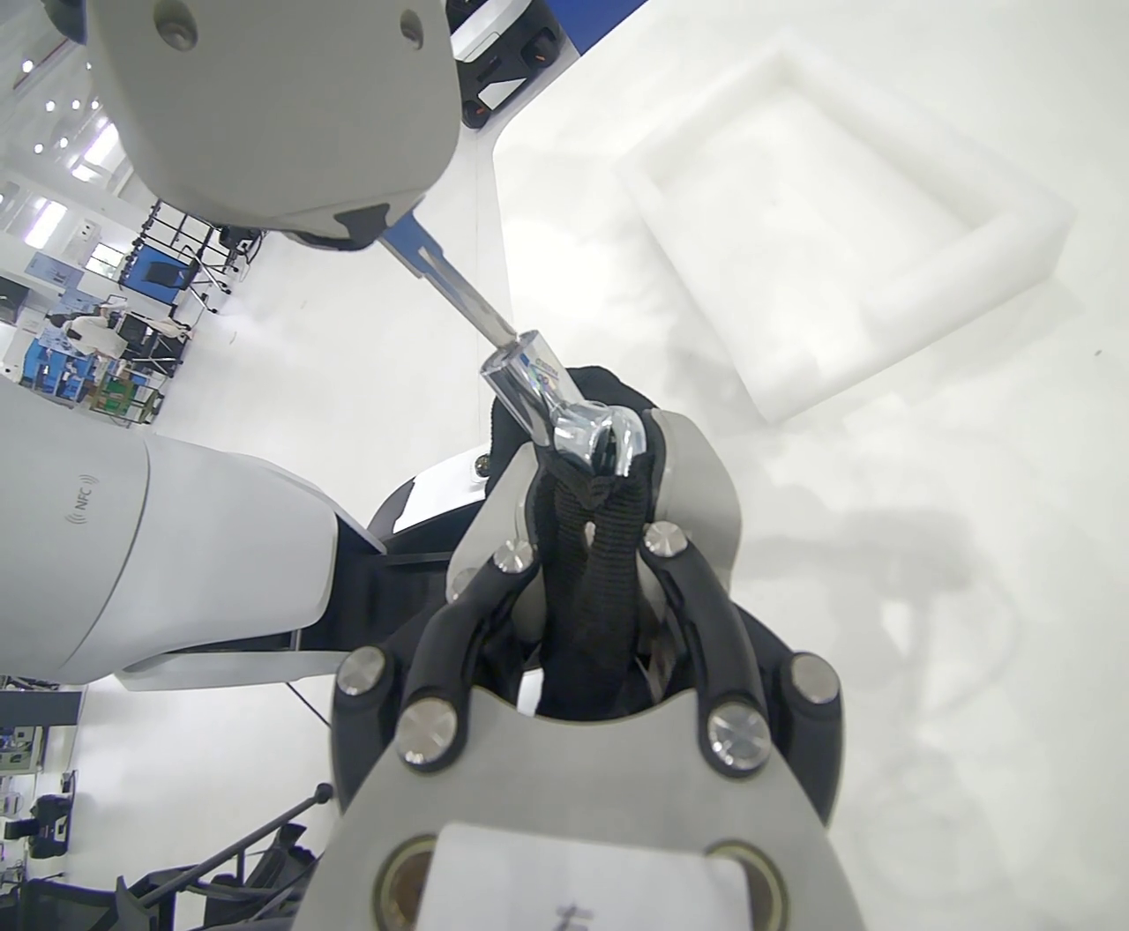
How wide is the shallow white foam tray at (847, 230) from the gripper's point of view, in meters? ~0.167 meters
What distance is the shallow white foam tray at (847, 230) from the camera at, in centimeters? ~25.6 centimeters
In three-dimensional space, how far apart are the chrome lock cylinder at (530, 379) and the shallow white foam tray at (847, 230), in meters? ~0.267 meters
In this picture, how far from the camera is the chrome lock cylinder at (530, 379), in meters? ~0.099 meters
